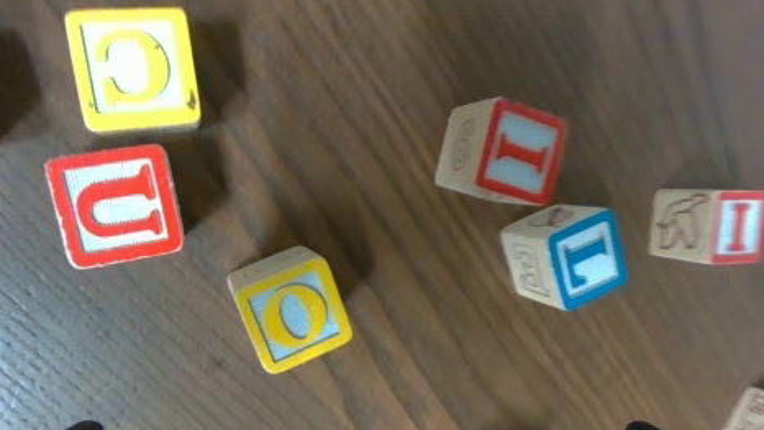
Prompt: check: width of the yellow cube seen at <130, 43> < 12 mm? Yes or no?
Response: no

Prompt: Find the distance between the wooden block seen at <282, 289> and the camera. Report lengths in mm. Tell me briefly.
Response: 161 mm from the camera.

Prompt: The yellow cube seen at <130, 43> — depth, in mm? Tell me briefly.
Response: Close to 139 mm.

